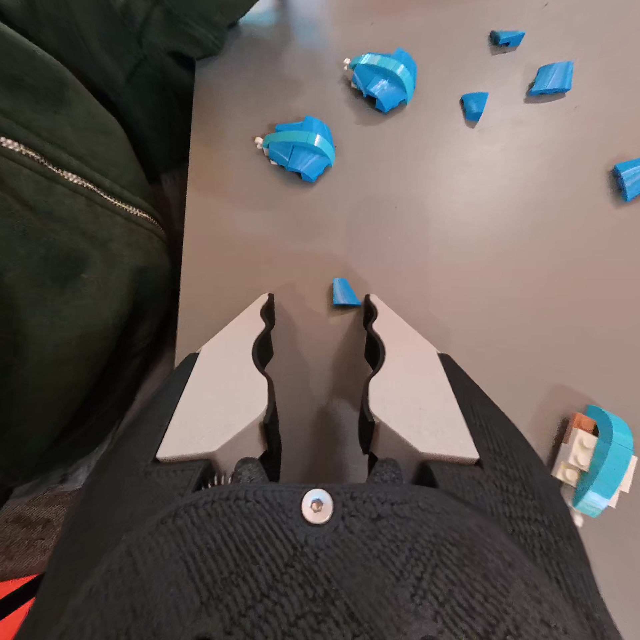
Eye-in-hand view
Is it more than 3 centimetres from the camera to pixel column 189, row 383?
Options: Yes | No
Yes
What margin of depth does pixel column 456, row 12 have over the table near column 450, row 242?
Options: 5.5 centimetres | 3.8 centimetres
3.8 centimetres
Give me the range from the camera to pixel column 477, row 246.
Options: 25.9 centimetres | 15.7 centimetres | 9.5 centimetres | 42.8 centimetres
15.7 centimetres
what is distance of pixel column 339, row 325 to the camera
Options: 8.6 centimetres | 15.5 centimetres
15.5 centimetres
checking depth order, pixel column 405, row 155 or pixel column 530, row 532 nearer the camera?
Options: pixel column 530, row 532 | pixel column 405, row 155
pixel column 530, row 532
Between pixel column 339, row 325 and the table near column 450, row 242, how far is it?
Options: 32.8 centimetres | 8.2 centimetres | 16.4 centimetres
8.2 centimetres
